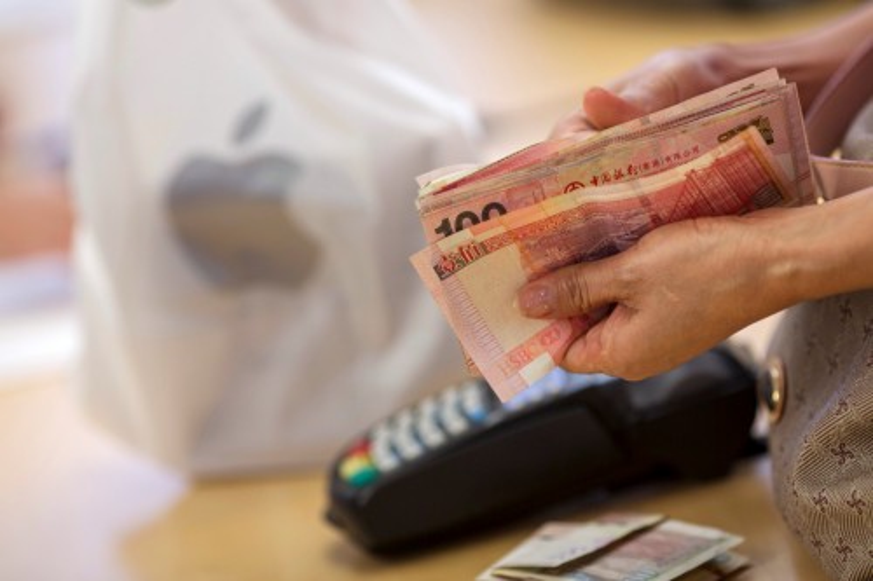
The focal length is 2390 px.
[request] depth from camera for the payment terminal
[reply] 101.4 cm
[request] depth from camera for the spot at (339, 255)
[reply] 116.2 cm
[request] depth from camera for the spot at (123, 498)
[reply] 116.9 cm
[request] depth from camera for the spot at (777, 375)
[reply] 95.6 cm
[request] depth from camera for the spot at (613, 253)
[reply] 88.9 cm
